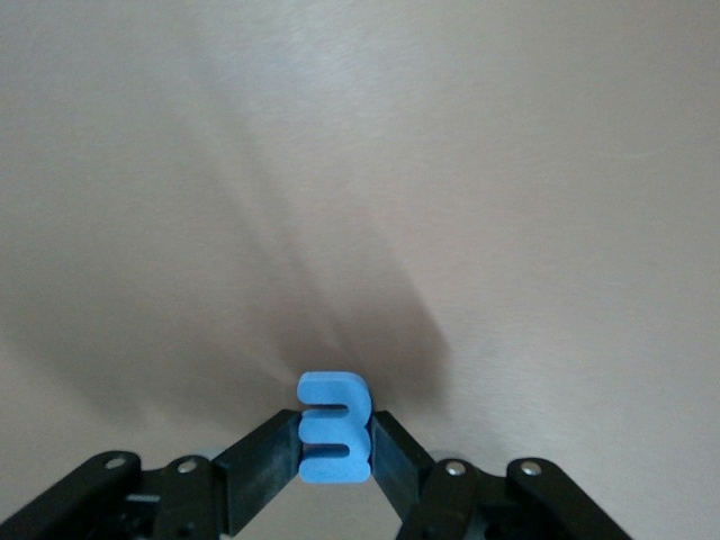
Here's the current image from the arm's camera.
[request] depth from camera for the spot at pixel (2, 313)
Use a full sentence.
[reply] In camera coordinates, the spot at pixel (2, 313) has a depth of 5.7 in.
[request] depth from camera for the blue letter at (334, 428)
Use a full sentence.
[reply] In camera coordinates, the blue letter at (334, 428) has a depth of 5.4 in.
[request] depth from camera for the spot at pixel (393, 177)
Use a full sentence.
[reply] In camera coordinates, the spot at pixel (393, 177) has a depth of 5.7 in.
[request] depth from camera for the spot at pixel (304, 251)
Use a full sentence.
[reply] In camera coordinates, the spot at pixel (304, 251) has a depth of 5.8 in.
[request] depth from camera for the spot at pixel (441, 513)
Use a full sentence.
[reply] In camera coordinates, the spot at pixel (441, 513) has a depth of 3.6 in.
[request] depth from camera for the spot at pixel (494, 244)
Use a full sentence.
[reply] In camera coordinates, the spot at pixel (494, 244) has a depth of 5.8 in.
